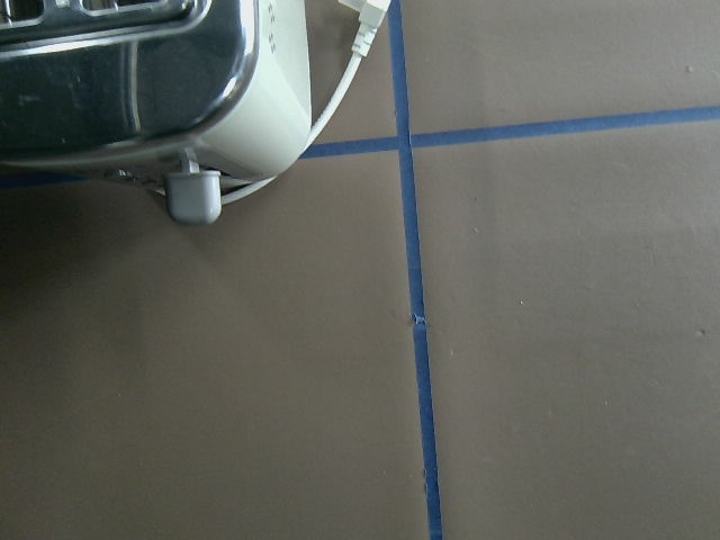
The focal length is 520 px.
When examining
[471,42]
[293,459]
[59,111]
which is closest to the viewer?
[59,111]

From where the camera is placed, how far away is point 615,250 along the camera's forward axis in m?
0.379

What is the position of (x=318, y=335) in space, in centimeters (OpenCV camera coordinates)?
(-3.1, 4.7, 39.3)

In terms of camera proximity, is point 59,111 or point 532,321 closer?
point 59,111

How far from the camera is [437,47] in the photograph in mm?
377

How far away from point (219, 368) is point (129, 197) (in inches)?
5.73

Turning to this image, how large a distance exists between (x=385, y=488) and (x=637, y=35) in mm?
378

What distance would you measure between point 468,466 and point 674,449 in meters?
0.152

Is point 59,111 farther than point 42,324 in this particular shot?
No

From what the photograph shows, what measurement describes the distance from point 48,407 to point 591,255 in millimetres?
427

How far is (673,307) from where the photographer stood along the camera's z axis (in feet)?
1.246

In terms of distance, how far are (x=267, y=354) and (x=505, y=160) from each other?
228mm

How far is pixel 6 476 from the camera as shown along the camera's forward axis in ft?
1.345

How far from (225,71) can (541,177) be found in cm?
25.2

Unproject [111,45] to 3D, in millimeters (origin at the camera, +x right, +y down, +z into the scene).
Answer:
(-98, -89, 205)

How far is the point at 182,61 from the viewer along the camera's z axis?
0.205 m

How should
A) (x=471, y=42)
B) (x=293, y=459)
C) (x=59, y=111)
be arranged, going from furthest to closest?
1. (x=293, y=459)
2. (x=471, y=42)
3. (x=59, y=111)

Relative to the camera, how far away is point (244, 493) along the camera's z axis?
403mm

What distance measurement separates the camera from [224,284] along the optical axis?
0.394m

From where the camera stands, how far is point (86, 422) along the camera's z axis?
1.330 ft

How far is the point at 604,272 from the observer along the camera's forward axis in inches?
14.99

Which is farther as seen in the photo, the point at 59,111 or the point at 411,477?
the point at 411,477

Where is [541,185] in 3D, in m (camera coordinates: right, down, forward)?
(0.131, -0.064, 0.379)
